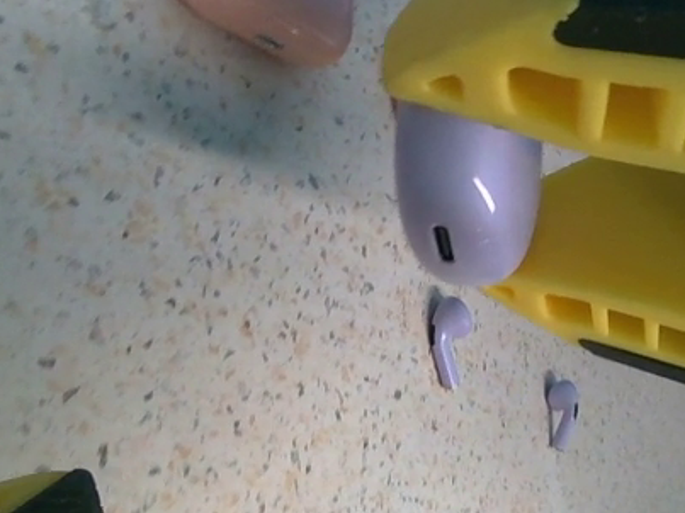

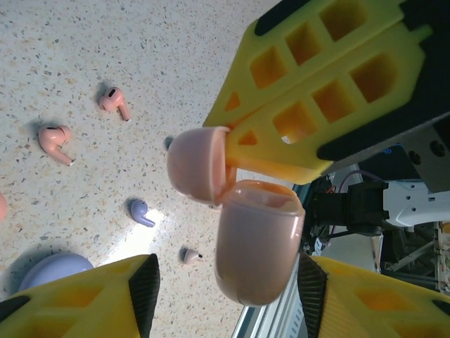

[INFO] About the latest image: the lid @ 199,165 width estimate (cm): 1.5
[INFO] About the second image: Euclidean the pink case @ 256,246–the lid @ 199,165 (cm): 2.3
